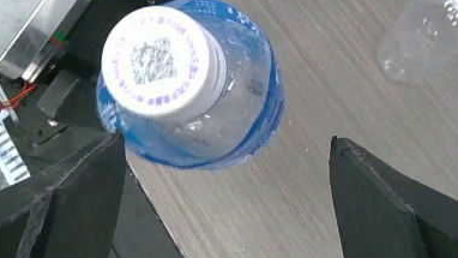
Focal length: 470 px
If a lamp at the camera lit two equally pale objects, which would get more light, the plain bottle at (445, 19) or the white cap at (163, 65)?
the white cap
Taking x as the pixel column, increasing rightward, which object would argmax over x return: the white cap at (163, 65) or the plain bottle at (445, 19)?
the plain bottle
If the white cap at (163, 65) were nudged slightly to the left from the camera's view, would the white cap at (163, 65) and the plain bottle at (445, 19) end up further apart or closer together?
further apart
